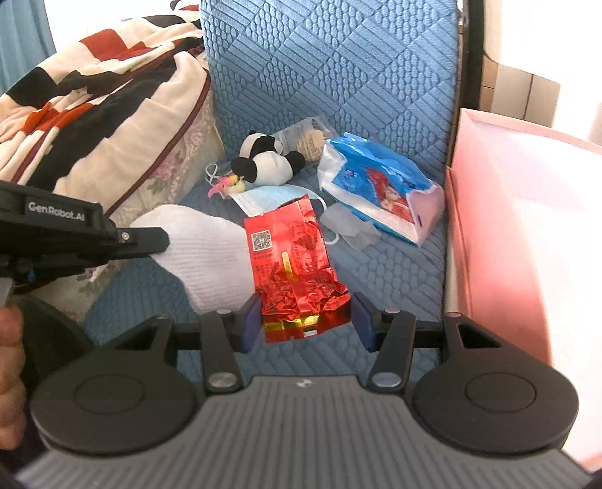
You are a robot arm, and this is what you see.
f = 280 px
If the robot picked up the panda plush at x=262, y=163 and set it down at the small red wrapper at x=306, y=301, would the object move farther from the camera or closer to the camera?
Answer:
closer
Down or up in the picture: which way must the panda plush at x=262, y=163 go to end up at the small red wrapper at x=306, y=301?
Answer:
down
Does the small red wrapper at x=306, y=301 have a width below 6 cm?
Answer:
yes
